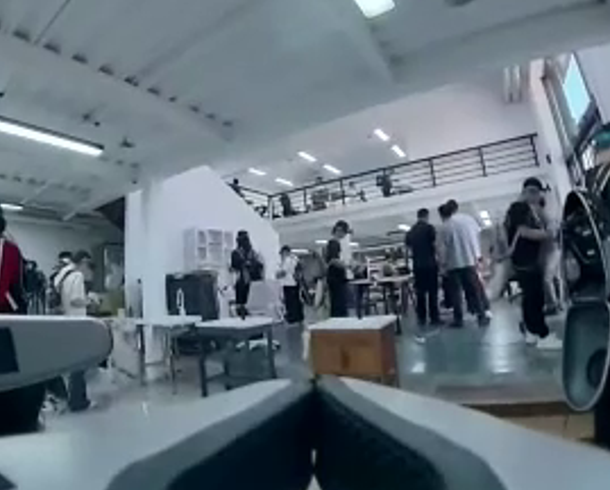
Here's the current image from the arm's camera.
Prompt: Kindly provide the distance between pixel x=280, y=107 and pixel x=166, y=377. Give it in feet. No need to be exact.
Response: The estimated distance from pixel x=166, y=377 to pixel x=280, y=107 is 11ft.

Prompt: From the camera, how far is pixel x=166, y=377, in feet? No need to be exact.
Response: The scene depth at pixel x=166, y=377 is 13ft.

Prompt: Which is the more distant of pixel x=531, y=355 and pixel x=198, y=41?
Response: Between pixel x=531, y=355 and pixel x=198, y=41, the greater distance from the camera belongs to pixel x=531, y=355.

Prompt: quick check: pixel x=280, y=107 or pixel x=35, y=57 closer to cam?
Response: Between pixel x=280, y=107 and pixel x=35, y=57, the one closer to the camera is pixel x=35, y=57.

